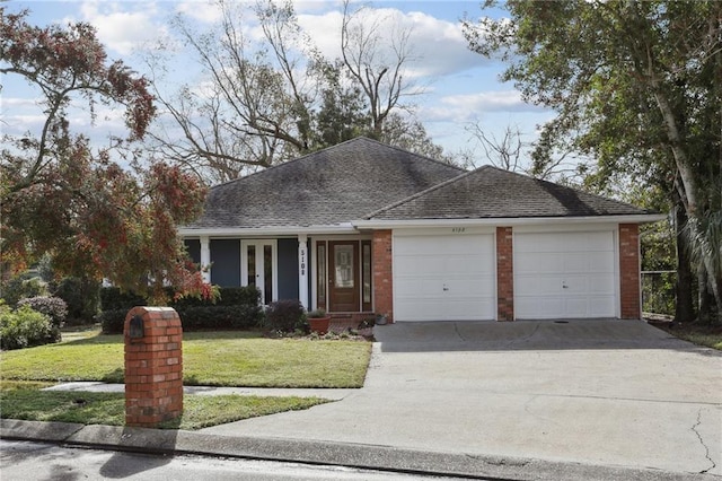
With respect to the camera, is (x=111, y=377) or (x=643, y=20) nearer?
(x=111, y=377)

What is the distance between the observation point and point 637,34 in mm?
15766

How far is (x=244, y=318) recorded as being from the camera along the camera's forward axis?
1852cm

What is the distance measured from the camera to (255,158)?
40781mm

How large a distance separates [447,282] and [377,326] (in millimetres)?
2169

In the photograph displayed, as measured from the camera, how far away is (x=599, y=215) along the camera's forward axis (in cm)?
1709

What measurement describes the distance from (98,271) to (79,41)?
343 centimetres

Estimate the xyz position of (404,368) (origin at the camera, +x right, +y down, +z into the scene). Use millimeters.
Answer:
(726, 2139, 11742)

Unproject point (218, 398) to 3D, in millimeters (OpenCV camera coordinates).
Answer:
(-1818, 2005, 8953)

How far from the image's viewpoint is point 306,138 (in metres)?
38.4

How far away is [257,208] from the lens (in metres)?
21.8

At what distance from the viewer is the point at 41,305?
19.0m

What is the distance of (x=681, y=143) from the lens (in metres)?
16.8

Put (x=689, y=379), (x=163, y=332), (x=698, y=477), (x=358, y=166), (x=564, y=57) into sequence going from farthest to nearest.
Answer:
(x=358, y=166) → (x=564, y=57) → (x=689, y=379) → (x=163, y=332) → (x=698, y=477)

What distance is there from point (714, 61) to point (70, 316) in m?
22.1

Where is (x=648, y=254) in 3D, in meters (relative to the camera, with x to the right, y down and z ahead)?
(9.86, 0.48, 24.14)

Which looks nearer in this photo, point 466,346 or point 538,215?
point 466,346

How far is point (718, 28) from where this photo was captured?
15.7m

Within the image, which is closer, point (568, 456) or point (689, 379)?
point (568, 456)

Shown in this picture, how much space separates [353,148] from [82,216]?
1755 cm

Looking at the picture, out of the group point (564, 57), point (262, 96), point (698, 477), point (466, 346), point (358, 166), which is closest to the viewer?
point (698, 477)

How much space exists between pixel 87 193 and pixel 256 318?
31.3 ft

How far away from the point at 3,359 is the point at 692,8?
16.3 meters
